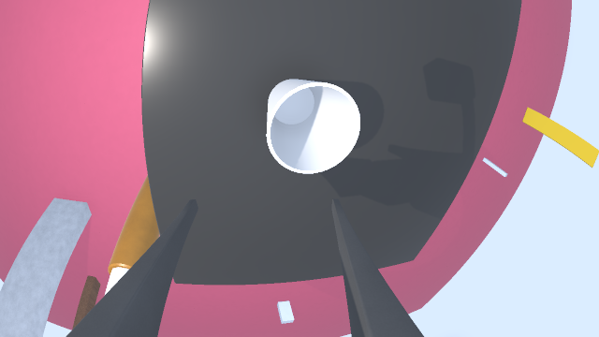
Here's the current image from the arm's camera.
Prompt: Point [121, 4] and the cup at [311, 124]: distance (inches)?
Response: 47.2

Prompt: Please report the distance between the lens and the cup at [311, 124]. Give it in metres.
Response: 0.261

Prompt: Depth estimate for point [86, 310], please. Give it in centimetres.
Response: 114.8

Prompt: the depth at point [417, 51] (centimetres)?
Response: 26.1

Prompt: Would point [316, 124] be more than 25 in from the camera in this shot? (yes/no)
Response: No

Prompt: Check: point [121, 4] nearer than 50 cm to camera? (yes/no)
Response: No

